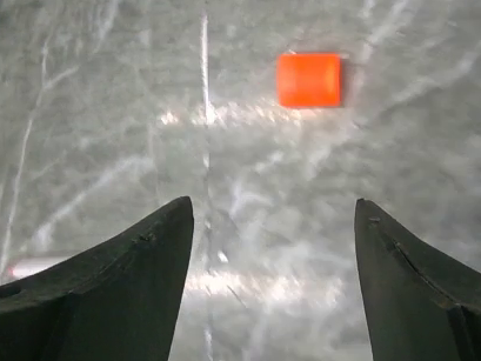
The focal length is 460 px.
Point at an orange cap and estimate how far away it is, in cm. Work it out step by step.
Position in the image: (308, 78)
Endpoints: (276, 79), (340, 79)
Size in the image = 340 − 276 = 64 px
True size ≈ 3.2 cm
Distance from the camera = focal length × true size ÷ size in the image = 460 × 3.2 ÷ 64 = 23.0 cm
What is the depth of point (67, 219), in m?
0.287
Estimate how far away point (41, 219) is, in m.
0.292
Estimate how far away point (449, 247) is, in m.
0.234
